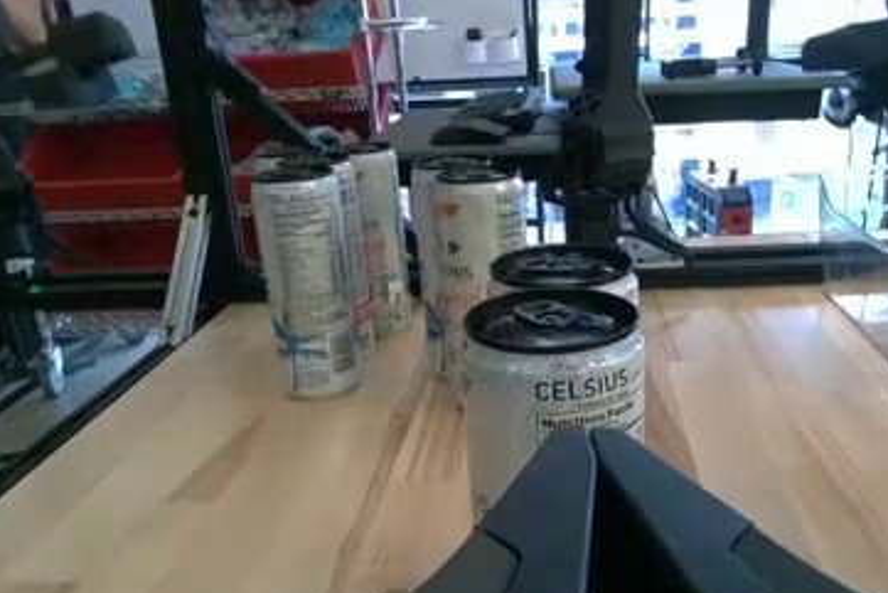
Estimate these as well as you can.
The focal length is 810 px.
Where does the soda can at [296, 190] sit laterally compared with the fingertips? Give it in mm. Return JSON. Positive means right.
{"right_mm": -157}

Forward gap along the tool axis between gripper tips and the soda can at [296, 190]? Give it in mm. Return JSON.
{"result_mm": 415}

